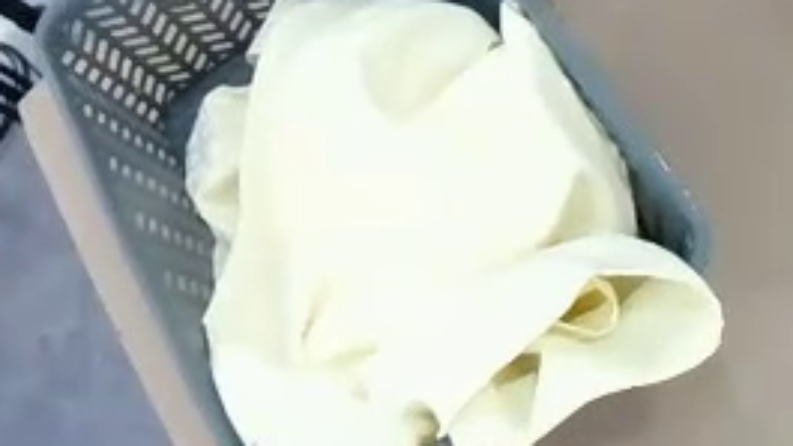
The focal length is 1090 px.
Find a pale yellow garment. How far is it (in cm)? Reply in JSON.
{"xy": [432, 261], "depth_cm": 46.7}
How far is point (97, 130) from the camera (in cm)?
52.6
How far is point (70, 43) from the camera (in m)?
0.545
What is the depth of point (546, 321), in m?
0.397
